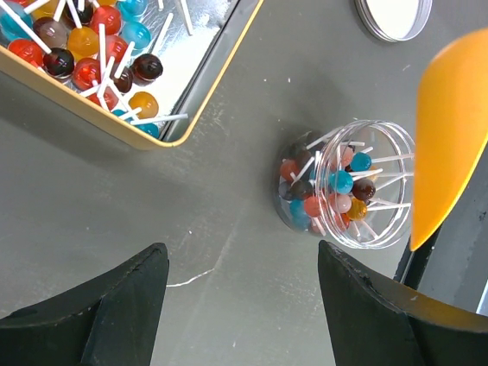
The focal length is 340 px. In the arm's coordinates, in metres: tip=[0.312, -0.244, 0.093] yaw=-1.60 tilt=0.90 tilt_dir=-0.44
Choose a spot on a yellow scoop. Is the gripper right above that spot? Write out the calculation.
Yellow scoop: pixel (465, 84)
Where the gripper would land: (188, 229)
Gap right in the picture ≈ 0.093 m
Gap up in the picture ≈ 0.074 m
Picture right, in the arm's axes = (cos(yaw), sin(yaw)) = (cos(-1.60), sin(-1.60)) = (-0.029, -1.000)
Picture up, in the arm's axes = (-sin(yaw), cos(yaw)) = (1.000, -0.029)
Move = gap right * picture right + gap up * picture up = 0.093 * (-0.029, -1.000) + 0.074 * (1.000, -0.029) = (0.071, -0.095) m
New position = tip + move = (0.312, -0.244) + (0.071, -0.095) = (0.383, -0.339) m
Length of the move = sqrt(0.071^2 + (-0.095)^2) = 0.119 m
Lined up (within 0.02 m)? 0.119 >= 0.02, so no
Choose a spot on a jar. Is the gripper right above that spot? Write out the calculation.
Jar: pixel (343, 181)
Where the gripper would land: (188, 229)
Gap right in the picture ≈ 0.088 m
Gap up in the picture ≈ 0.031 m
Picture right, in the arm's axes = (cos(yaw), sin(yaw)) = (cos(-1.60), sin(-1.60)) = (-0.029, -1.000)
Picture up, in the arm's axes = (-sin(yaw), cos(yaw)) = (1.000, -0.029)
Move = gap right * picture right + gap up * picture up = 0.088 * (-0.029, -1.000) + 0.031 * (1.000, -0.029) = (0.028, -0.089) m
New position = tip + move = (0.312, -0.244) + (0.028, -0.089) = (0.340, -0.333) m
Length of the move = sqrt(0.028^2 + (-0.089)^2) = 0.093 m
Lined up (within 0.02 m)? 0.093 >= 0.02, so no
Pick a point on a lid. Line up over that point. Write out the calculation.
Lid: pixel (393, 21)
Where the gripper would land: (188, 229)
Gap right in the picture ≈ 0.181 m
Gap up in the picture ≈ 0.167 m
Picture right, in the arm's axes = (cos(yaw), sin(yaw)) = (cos(-1.60), sin(-1.60)) = (-0.029, -1.000)
Picture up, in the arm's axes = (-sin(yaw), cos(yaw)) = (1.000, -0.029)
Move = gap right * picture right + gap up * picture up = 0.181 * (-0.029, -1.000) + 0.167 * (1.000, -0.029) = (0.162, -0.186) m
New position = tip + move = (0.312, -0.244) + (0.162, -0.186) = (0.474, -0.430) m
Length of the move = sqrt(0.162^2 + (-0.186)^2) = 0.247 m
Lined up already (within 0.02 m)? 0.247 >= 0.02, so no
